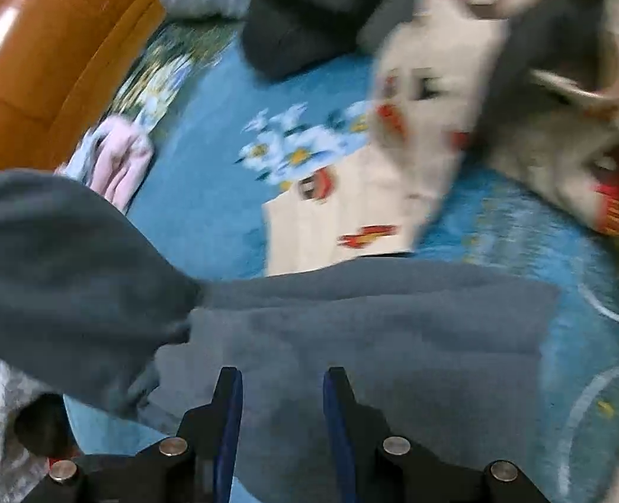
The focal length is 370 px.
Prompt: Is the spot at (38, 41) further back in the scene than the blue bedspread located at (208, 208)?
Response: yes

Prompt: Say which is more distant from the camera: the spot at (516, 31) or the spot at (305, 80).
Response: the spot at (305, 80)

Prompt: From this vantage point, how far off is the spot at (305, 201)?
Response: 28.3 centimetres

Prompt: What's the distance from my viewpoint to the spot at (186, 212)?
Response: 38.1 centimetres

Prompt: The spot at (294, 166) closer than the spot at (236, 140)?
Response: yes

